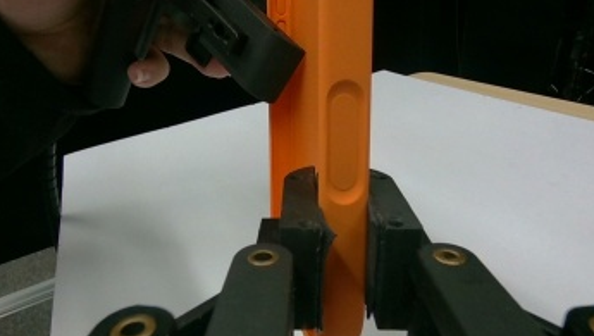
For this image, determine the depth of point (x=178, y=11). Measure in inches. 6 in.
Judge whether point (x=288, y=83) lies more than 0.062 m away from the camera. Yep.
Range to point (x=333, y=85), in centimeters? 8 cm.
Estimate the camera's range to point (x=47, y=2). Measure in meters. 0.17 m.
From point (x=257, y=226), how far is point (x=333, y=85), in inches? 9 in.
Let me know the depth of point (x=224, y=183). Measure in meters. 0.35 m.
